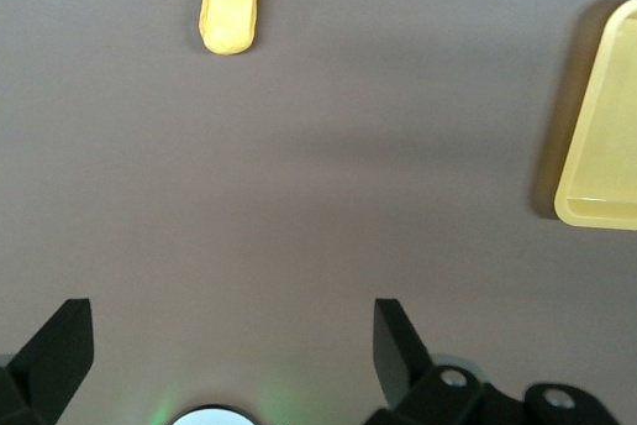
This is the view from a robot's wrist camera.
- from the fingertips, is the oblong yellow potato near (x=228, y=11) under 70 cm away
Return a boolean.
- true
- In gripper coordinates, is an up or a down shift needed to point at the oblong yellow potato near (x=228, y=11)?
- up
